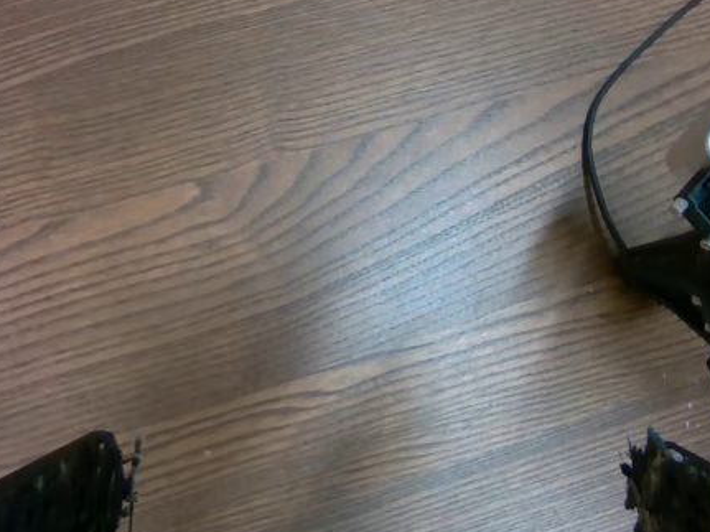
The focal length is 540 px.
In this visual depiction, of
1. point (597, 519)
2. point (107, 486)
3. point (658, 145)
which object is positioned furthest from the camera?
point (658, 145)

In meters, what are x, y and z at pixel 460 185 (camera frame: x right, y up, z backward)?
(0.062, 0.047, -0.309)

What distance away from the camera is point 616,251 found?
1.002 feet

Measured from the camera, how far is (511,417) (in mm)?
294

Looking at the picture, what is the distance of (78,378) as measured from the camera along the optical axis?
0.29 m

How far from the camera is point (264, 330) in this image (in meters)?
0.30

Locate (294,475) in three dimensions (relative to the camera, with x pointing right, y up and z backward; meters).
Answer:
(-0.033, -0.113, -0.290)

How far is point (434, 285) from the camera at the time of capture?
0.992 feet

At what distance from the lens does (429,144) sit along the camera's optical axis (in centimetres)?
31.2

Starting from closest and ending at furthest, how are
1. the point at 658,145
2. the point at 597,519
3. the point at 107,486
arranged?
1. the point at 107,486
2. the point at 597,519
3. the point at 658,145

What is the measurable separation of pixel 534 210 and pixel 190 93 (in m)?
0.21

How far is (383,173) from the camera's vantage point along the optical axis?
310mm

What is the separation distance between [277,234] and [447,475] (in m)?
0.16

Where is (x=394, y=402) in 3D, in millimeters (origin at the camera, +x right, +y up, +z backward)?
(22, -76, -295)

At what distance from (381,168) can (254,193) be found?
74mm

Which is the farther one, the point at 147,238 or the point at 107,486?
the point at 147,238

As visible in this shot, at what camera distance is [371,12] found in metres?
0.32

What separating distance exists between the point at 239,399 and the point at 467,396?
125 millimetres

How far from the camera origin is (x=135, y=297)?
301 mm

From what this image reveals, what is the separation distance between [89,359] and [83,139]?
0.405 ft

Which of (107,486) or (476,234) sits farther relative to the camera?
(476,234)

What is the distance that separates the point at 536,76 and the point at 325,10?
132mm

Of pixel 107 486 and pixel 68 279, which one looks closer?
pixel 107 486
